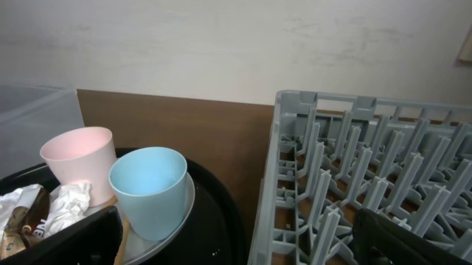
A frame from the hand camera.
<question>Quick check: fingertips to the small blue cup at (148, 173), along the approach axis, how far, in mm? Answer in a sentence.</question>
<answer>Along the gripper's pointing direction, the small blue cup at (148, 173) lies ahead of the fingertips by 160 mm.</answer>
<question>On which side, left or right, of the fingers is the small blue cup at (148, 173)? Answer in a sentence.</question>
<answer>The small blue cup at (148, 173) is positioned to the gripper's left.</answer>
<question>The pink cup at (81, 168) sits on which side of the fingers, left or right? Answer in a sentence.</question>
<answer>Relative to my fingers, the pink cup at (81, 168) is on my left.</answer>
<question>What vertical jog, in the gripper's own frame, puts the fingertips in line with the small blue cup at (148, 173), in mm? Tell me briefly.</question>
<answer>Move 88 mm down.</answer>
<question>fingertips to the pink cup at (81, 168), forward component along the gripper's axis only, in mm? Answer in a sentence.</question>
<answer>Projected onto the approach axis, the distance from the fingertips to the pink cup at (81, 168) comes to 153 mm.</answer>
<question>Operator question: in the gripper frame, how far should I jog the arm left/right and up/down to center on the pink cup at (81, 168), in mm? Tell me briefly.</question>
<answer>Shift 172 mm left and 77 mm down.</answer>
